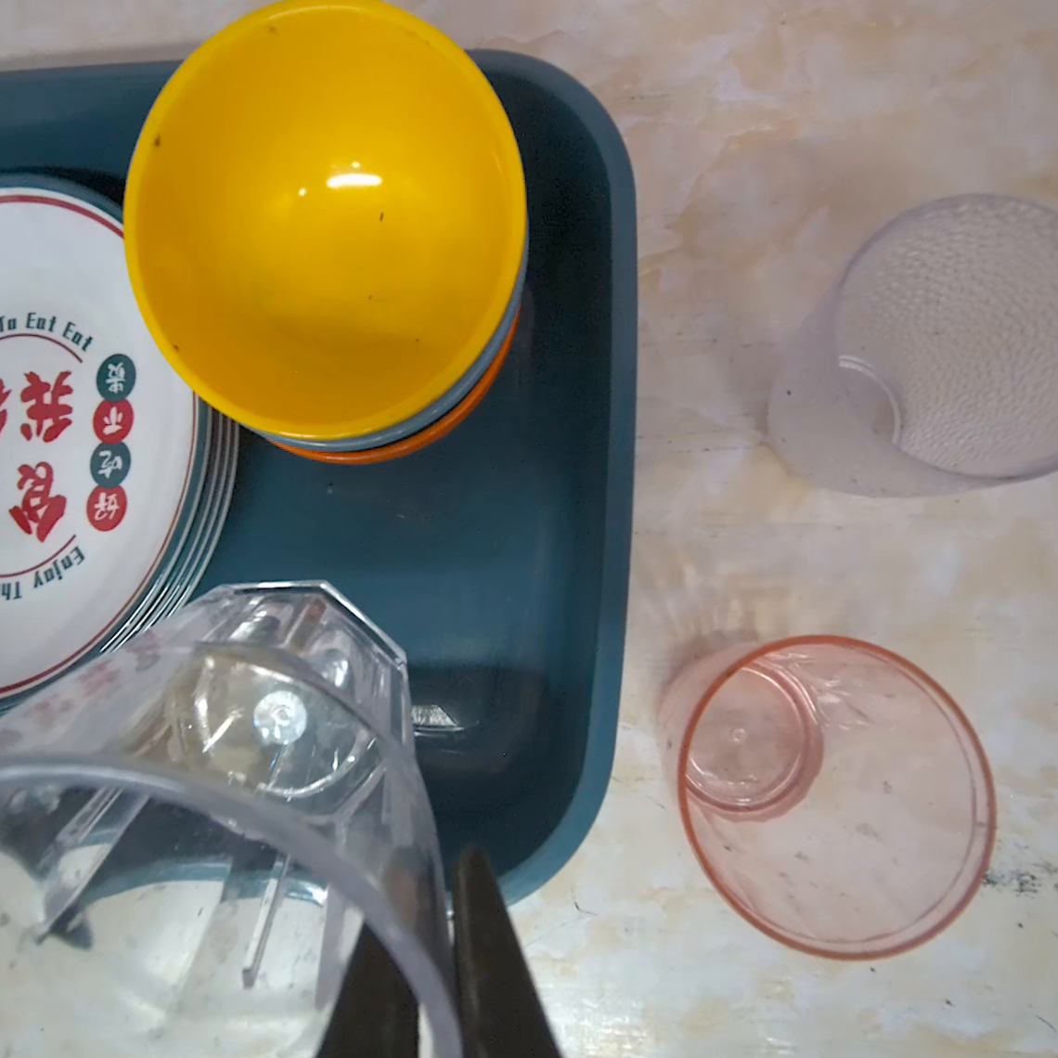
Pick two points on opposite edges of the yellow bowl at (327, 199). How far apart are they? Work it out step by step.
Real size ≈ 11.1 cm
Edges: (125, 220), (526, 220)
Size in the image = 526 - 125 = 401 px
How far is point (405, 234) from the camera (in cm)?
21.4
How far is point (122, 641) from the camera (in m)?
0.223
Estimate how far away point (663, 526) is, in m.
0.246
